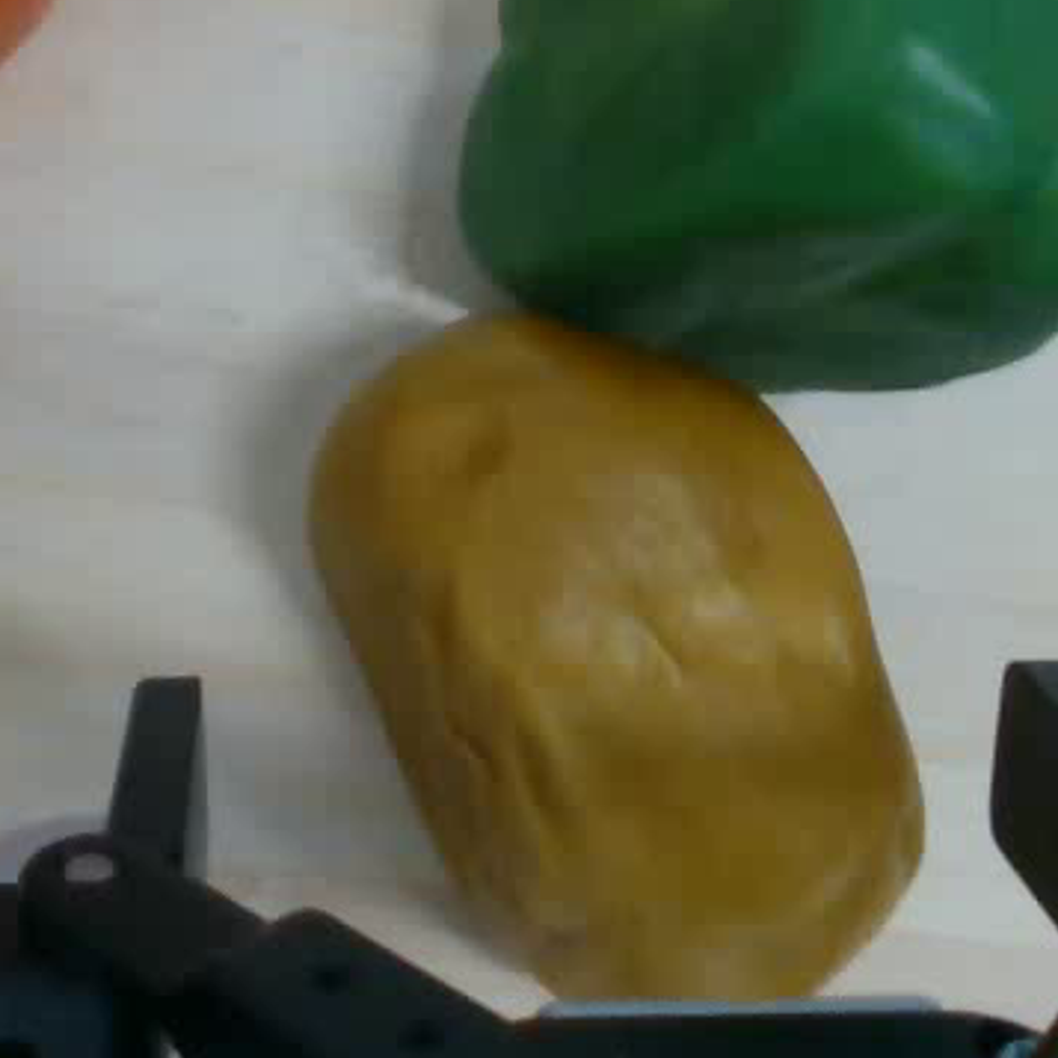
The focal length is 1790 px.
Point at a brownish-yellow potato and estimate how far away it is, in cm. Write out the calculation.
Position in the image: (614, 641)
Opposite edges: (399, 758), (853, 563)
Size in the image = √((853 - 399)² + (758 - 563)²) = 494 px
Real size ≈ 5.8 cm
Distance from the camera = focal length · real size / size in the image = 1790 · 5.8 / 494 = 21.0 cm
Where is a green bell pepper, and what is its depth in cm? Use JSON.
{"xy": [866, 75], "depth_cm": 17.7}
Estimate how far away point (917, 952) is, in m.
0.247
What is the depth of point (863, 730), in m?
0.205
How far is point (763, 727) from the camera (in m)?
0.201
